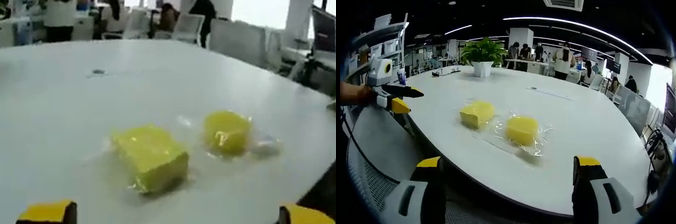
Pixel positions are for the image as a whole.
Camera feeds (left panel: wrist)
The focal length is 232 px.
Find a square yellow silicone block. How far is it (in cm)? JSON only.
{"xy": [151, 158], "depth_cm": 26.1}
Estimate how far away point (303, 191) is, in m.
0.278
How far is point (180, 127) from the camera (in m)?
0.418
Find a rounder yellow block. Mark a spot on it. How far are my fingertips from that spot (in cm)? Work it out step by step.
Where the fingertips would meet: at (174, 188), depth ≈ 12.4 cm
Rounder yellow block: at (227, 131), depth ≈ 35.0 cm
Forward = object depth − fingertip depth = 35.0 − 12.4 = 22.6 cm
Right of the fingertips ≈ 7.8 cm
Down from the fingertips ≈ -0.1 cm
Distance = √(forward² + right² + down²) = √(22.6² + 7.8² + (-0.1)²) = 23.9 cm
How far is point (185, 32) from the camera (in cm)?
321.3
